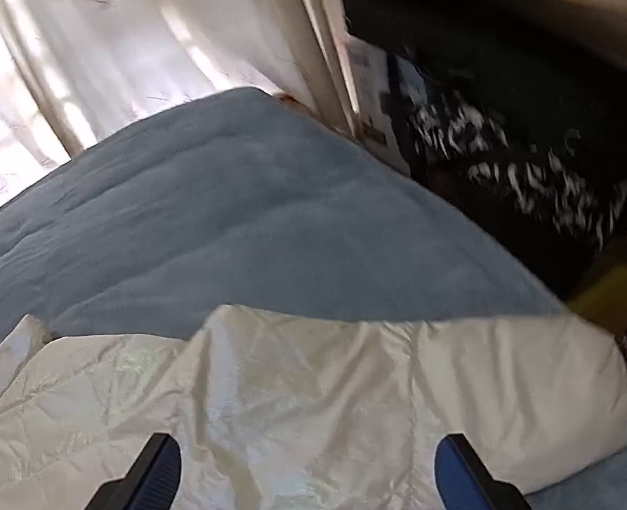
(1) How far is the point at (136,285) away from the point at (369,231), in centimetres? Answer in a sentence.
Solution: From the point at (136,285) to the point at (369,231) it is 31.7 cm.
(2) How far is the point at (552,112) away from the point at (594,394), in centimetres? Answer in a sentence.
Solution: From the point at (552,112) to the point at (594,394) it is 50.0 cm.
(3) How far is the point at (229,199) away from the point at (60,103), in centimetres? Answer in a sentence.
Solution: From the point at (229,199) to the point at (60,103) it is 88.0 cm.
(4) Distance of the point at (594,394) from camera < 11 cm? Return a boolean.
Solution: False
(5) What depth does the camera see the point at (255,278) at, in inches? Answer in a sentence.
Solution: Relative to the camera, the point at (255,278) sits at a depth of 19.7 in.
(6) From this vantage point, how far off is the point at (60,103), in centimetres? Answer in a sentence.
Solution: In camera coordinates, the point at (60,103) has a depth of 111.1 cm.
